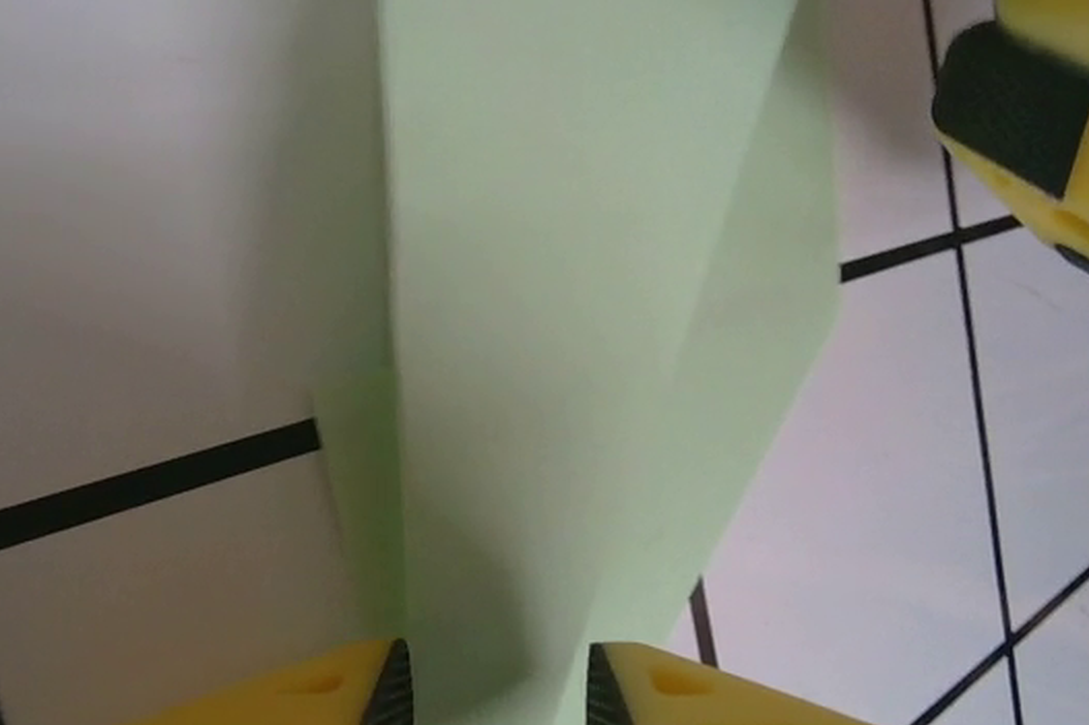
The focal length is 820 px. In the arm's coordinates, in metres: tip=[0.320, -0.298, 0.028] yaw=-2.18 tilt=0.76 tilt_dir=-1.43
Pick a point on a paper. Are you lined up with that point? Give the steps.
Paper: at (596, 294)
Going straight down, the gripper lands at: (424, 642)
Gap right in the image ≈ 0.030 m
Gap up in the image ≈ 0.048 m
Image right, in the arm's axes = (cos(yaw), sin(yaw)) = (cos(-2.18), sin(-2.18)) = (-0.572, -0.820)
Image up, in the arm's axes = (-sin(yaw), cos(yaw)) = (0.820, -0.572)
Move = gap right · image right + gap up · image up = 0.030 · (-0.572, -0.820) + 0.048 · (0.820, -0.572) = (0.022, -0.052) m
Target = tip + move = (0.320, -0.298) + (0.022, -0.052) = (0.342, -0.350) m
Distance to move = √(0.022² + (-0.052)²) = 0.056 m
Lined up (within 0.02 m)? 0.056 ≥ 0.02, so no
